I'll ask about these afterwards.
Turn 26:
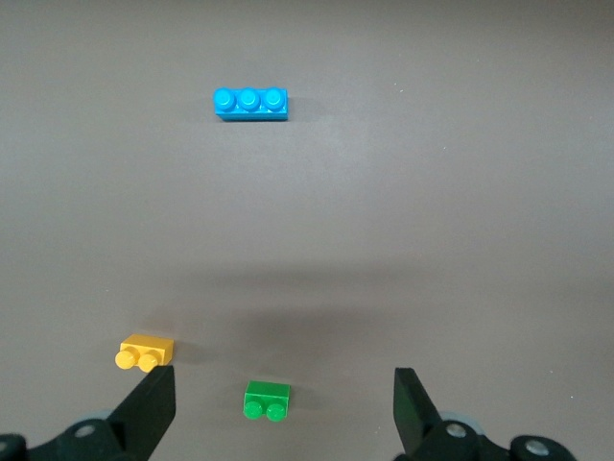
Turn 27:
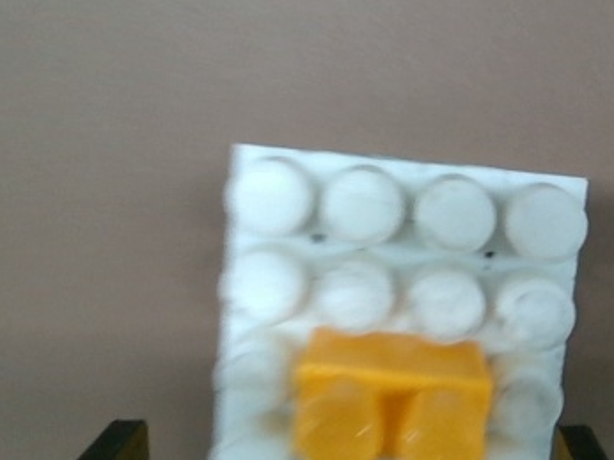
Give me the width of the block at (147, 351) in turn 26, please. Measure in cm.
~7.1 centimeters
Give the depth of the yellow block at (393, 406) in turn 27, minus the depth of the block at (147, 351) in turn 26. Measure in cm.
-30.0 centimeters
